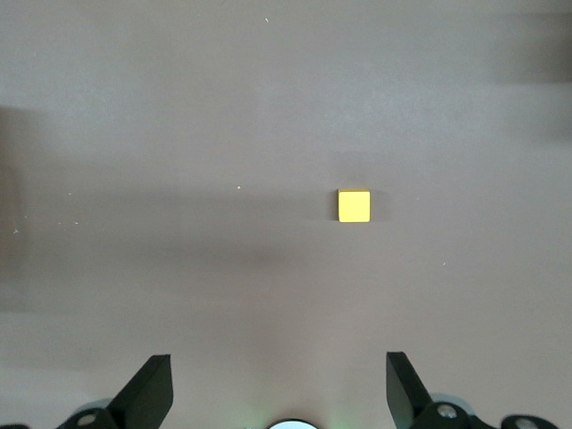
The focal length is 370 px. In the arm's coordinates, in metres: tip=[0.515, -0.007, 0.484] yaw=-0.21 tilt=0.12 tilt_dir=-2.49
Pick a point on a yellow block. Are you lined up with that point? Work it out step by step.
Yellow block: at (354, 199)
Where the gripper would land: (315, 204)
Offset right in the picture ≈ 0.064 m
Offset up in the picture ≈ 0.014 m
Picture right, in the arm's axes = (cos(yaw), sin(yaw)) = (cos(-0.21), sin(-0.21)) = (0.978, -0.208)
Picture up, in the arm's axes = (-sin(yaw), cos(yaw)) = (0.208, 0.978)
Move = offset right × picture right + offset up × picture up = 0.064 × (0.978, -0.208) + 0.014 × (0.208, 0.978) = (0.066, 0.000) m
Goal = tip + move = (0.515, -0.007) + (0.066, 0.000) = (0.581, -0.007) m
Distance to move = √(0.066² + 0.000²) = 0.066 m
Lined up (within 0.02 m)? 0.066 ≥ 0.02, so no
